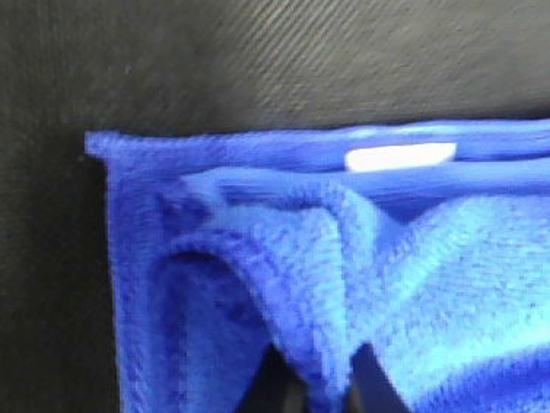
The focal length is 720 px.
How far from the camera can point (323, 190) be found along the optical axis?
148mm

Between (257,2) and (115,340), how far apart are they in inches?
2.99

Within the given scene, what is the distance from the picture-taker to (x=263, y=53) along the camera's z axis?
15.6 cm

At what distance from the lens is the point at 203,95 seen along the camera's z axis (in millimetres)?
153

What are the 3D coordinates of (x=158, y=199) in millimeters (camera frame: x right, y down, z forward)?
(-23, -1, 142)

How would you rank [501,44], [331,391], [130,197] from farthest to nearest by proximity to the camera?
[501,44]
[130,197]
[331,391]

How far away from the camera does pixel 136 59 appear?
148mm

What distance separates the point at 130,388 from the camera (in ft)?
0.465

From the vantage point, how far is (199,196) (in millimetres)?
141

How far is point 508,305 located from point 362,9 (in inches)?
2.89

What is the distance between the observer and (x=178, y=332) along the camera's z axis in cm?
14.0

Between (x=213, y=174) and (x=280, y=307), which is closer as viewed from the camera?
(x=280, y=307)

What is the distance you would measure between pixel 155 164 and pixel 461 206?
66 millimetres

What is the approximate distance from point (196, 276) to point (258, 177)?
0.081ft

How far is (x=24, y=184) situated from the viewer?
144 mm

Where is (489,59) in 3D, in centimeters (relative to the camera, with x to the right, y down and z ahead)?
(5.2, -3.6, 17.3)

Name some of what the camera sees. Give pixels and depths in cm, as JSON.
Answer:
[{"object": "towel", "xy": [537, 285], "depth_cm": 15.7}, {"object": "small white tag", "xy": [401, 155], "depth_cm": 16.0}]

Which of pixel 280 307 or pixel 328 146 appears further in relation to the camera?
pixel 328 146
